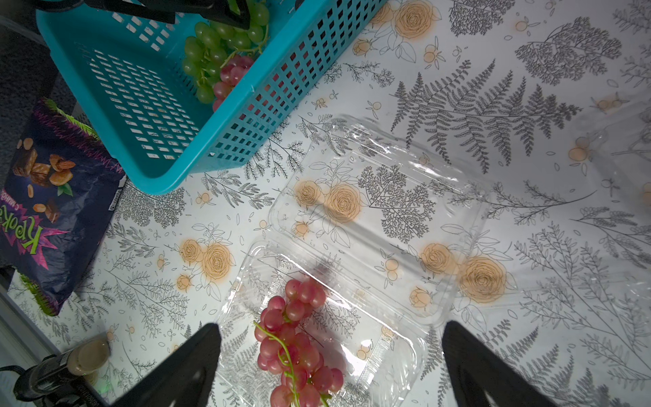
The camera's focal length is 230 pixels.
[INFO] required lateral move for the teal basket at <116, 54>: left
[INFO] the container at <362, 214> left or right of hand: right
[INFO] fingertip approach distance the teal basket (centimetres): 25.1
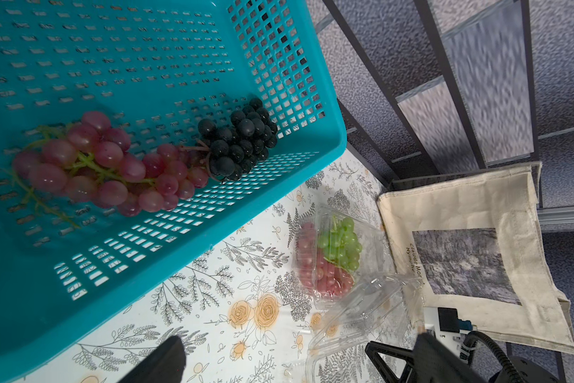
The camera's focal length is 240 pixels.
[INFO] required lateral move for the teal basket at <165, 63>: left
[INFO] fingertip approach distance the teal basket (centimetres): 23.3
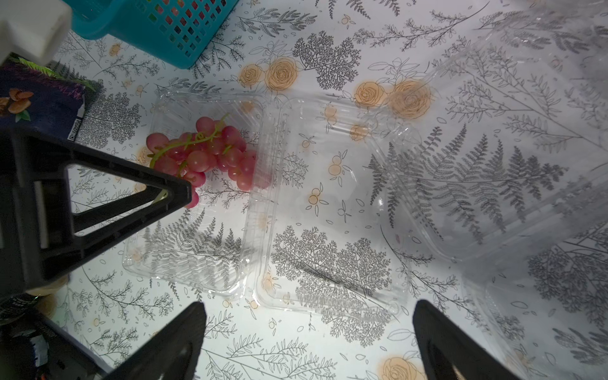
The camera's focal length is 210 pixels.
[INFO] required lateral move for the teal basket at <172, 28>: left
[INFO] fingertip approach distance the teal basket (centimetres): 22.0
